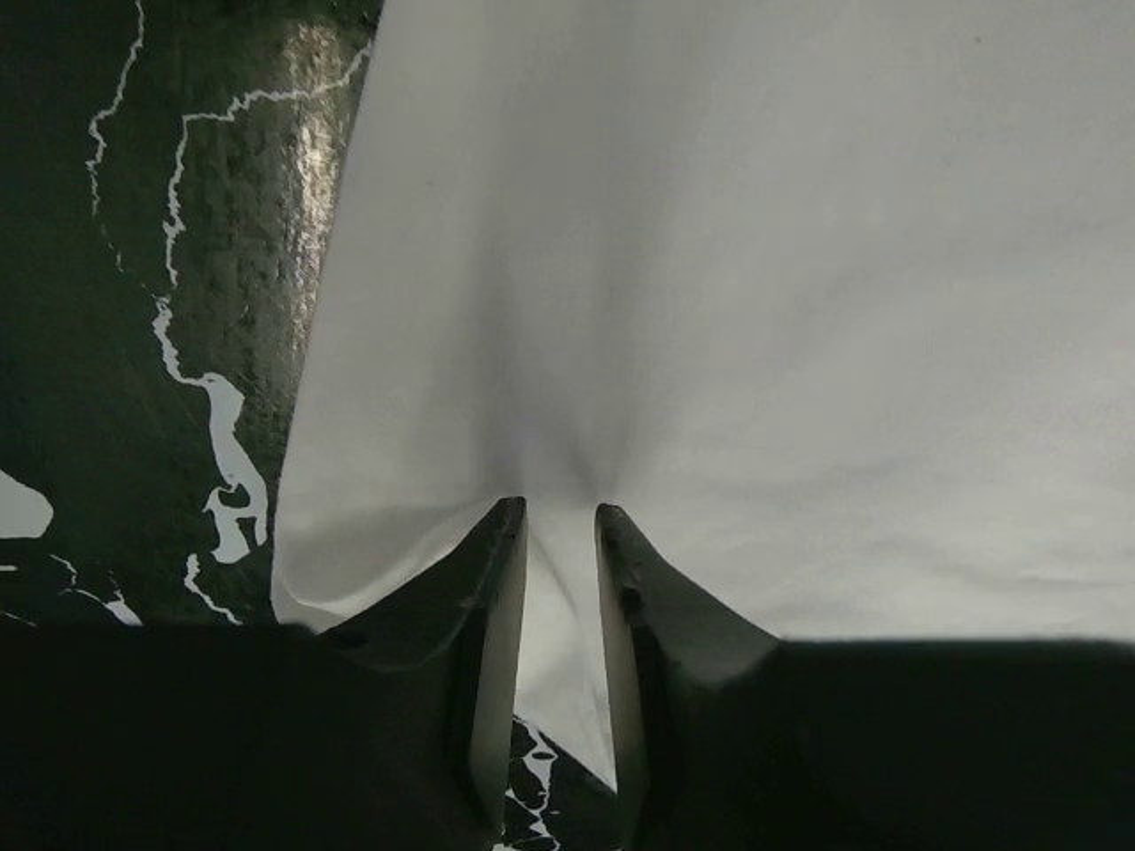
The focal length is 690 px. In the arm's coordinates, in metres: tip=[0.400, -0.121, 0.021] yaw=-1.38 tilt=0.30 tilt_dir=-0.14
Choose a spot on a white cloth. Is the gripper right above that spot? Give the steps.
White cloth: pixel (798, 265)
Spot straight below the gripper: (557, 491)
Error right in the picture ≈ 0.045 m
Error up in the picture ≈ 0.053 m
Picture right, in the arm's axes = (cos(yaw), sin(yaw)) = (cos(-1.38), sin(-1.38)) = (0.190, -0.982)
Picture up, in the arm's axes = (-sin(yaw), cos(yaw)) = (0.982, 0.190)
Move = error right × picture right + error up × picture up = 0.045 × (0.190, -0.982) + 0.053 × (0.982, 0.190) = (0.061, -0.034) m
Goal = tip + move = (0.400, -0.121) + (0.061, -0.034) = (0.461, -0.155) m
Length of the move = √(0.061² + (-0.034)²) = 0.070 m
Lined up (within 0.02 m)? 0.070 ≥ 0.02, so no
